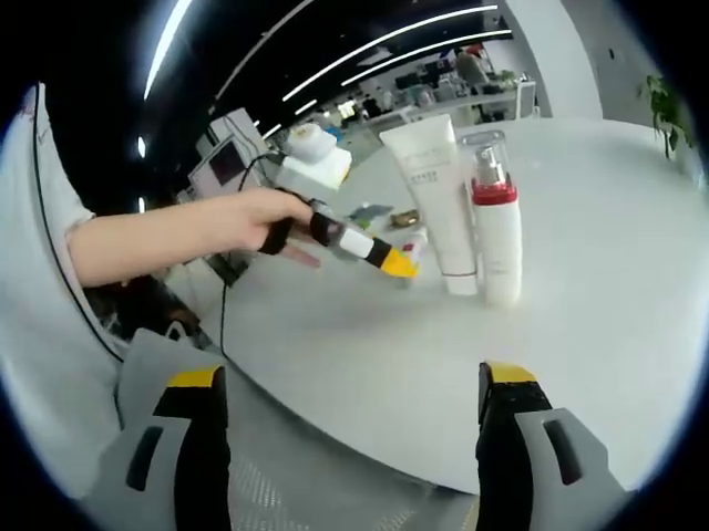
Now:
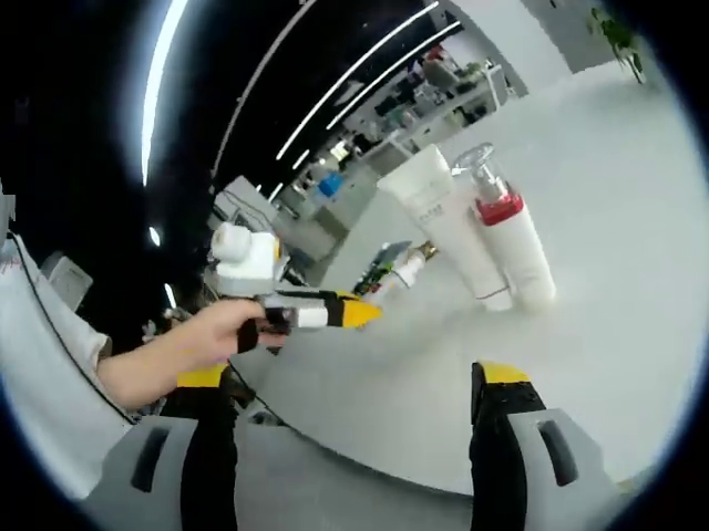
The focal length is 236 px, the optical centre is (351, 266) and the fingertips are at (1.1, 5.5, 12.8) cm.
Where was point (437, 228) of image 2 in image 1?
[426, 192]
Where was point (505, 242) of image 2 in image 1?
[488, 227]
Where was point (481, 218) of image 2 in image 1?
[472, 196]
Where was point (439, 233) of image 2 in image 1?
[426, 198]
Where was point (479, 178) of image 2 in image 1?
[481, 159]
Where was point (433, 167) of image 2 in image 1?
[440, 135]
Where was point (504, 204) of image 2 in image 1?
[498, 189]
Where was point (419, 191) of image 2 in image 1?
[419, 153]
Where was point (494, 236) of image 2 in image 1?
[480, 217]
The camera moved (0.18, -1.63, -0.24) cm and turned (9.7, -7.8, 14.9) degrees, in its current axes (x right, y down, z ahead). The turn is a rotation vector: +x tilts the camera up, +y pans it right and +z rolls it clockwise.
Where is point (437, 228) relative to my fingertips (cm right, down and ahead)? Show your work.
Match in image 1: (426, 192)
Lens distortion: too large to triangulate
Depth ≈ 18.9 cm
Right of the camera ≈ 7.3 cm
Down from the camera ≈ -3.2 cm
Offset = (right, down, depth) - fingertips = (7.3, -3.2, 18.9) - (1.1, 5.5, 12.8) = (6.2, -8.7, 6.1) cm
Between the fingers? no
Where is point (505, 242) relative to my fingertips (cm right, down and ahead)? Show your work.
Match in image 1: (488, 227)
Lens distortion: too large to triangulate
Depth ≈ 15.1 cm
Right of the camera ≈ 11.8 cm
Down from the camera ≈ -1.8 cm
Offset = (right, down, depth) - fingertips = (11.8, -1.8, 15.1) - (1.1, 5.5, 12.8) = (10.7, -7.3, 2.3) cm
Between the fingers? no
